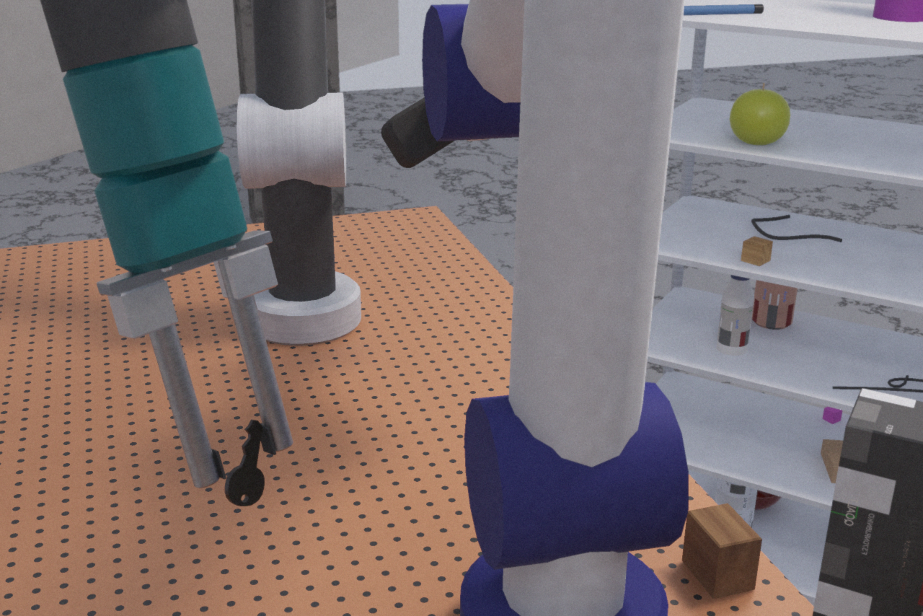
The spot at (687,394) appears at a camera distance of 76 inches.
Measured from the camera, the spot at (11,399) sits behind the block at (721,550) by 9 inches.
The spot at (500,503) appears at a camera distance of 20 inches.
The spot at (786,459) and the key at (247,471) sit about 54 inches from each other.
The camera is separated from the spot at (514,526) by 20 inches.
